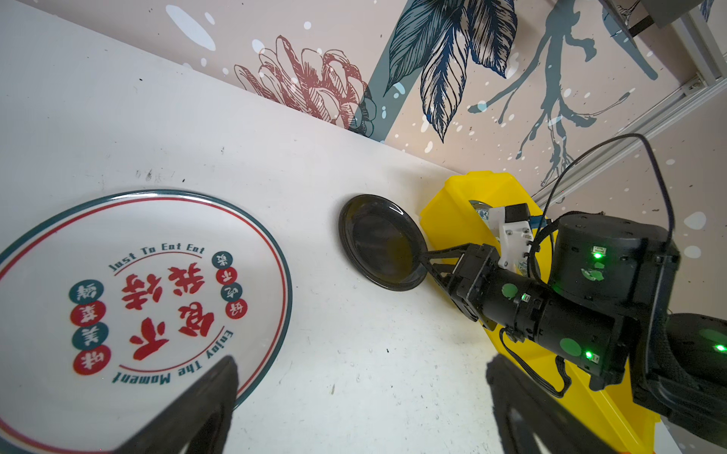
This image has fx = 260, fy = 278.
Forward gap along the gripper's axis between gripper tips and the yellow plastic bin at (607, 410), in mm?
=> Still 98 mm.
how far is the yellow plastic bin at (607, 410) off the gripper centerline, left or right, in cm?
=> For the yellow plastic bin at (607, 410): 27.2 cm to the right.
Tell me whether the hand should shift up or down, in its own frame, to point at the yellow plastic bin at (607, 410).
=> To aim directly at the yellow plastic bin at (607, 410), the end effector must shift, in its own frame, down.
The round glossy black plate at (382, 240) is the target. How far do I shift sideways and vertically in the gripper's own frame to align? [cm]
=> Aligning the claw with the round glossy black plate at (382, 240) in the end effector's frame takes 3.5 cm to the right and 10.8 cm down.
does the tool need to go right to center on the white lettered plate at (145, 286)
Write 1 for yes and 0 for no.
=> 0
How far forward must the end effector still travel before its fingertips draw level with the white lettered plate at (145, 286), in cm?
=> 11.0 cm or so.
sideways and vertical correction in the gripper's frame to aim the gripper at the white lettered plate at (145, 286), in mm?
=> The alignment correction needed for the white lettered plate at (145, 286) in the gripper's frame is 181 mm to the left and 54 mm down.
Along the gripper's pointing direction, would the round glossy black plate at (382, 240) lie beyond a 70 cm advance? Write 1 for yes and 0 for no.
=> 0
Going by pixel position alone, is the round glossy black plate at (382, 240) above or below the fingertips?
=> The round glossy black plate at (382, 240) appears above the fingertips in the picture.
